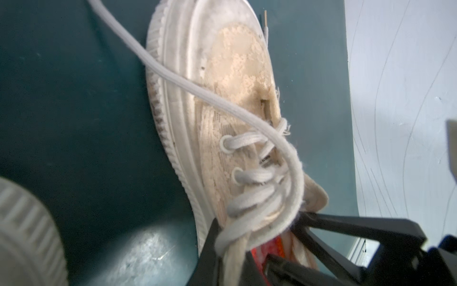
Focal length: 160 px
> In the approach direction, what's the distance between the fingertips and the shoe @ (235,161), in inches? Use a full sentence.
Along the tool axis, the shoe @ (235,161) sits beyond the tool tip by 0.6 inches.
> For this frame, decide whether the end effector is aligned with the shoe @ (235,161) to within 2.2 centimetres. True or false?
false
